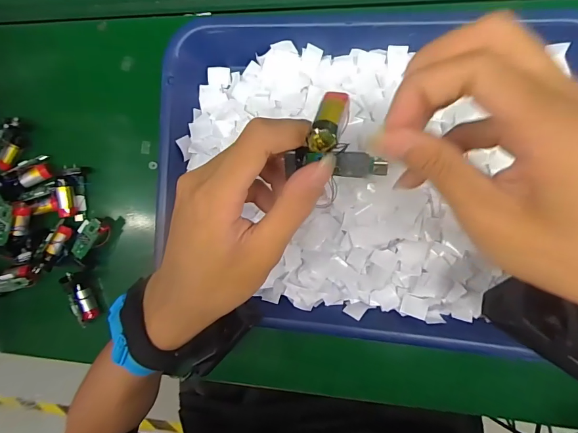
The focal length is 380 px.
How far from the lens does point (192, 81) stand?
321mm

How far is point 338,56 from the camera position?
1.022 ft

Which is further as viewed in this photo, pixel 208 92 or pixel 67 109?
pixel 67 109

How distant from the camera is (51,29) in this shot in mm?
381

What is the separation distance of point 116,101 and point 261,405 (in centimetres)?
45.0

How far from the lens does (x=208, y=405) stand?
1.466 feet

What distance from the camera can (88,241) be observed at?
1.089 feet

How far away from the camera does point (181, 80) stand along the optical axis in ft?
1.03

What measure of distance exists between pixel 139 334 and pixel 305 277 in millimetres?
139

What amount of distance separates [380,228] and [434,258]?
46 millimetres

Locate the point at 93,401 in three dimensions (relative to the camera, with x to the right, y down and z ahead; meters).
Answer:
(-0.164, 0.156, 0.302)

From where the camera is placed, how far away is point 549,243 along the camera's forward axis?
16.3 centimetres

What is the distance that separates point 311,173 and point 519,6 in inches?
9.74

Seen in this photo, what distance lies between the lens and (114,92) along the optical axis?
0.52 m

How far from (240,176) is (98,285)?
0.866 ft

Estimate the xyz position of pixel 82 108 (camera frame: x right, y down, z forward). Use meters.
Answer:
(-0.262, -0.137, 0.455)

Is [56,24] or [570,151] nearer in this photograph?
[570,151]

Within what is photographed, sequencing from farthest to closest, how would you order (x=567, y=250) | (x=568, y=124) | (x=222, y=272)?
(x=222, y=272) → (x=567, y=250) → (x=568, y=124)

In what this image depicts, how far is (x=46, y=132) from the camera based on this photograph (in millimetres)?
383

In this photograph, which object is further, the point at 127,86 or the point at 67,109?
the point at 127,86

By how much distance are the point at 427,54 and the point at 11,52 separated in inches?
15.01

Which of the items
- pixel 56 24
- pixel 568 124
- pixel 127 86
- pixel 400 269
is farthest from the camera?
pixel 127 86

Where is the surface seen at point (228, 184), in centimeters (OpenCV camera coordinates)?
(-2.9, -1.5, 17.7)
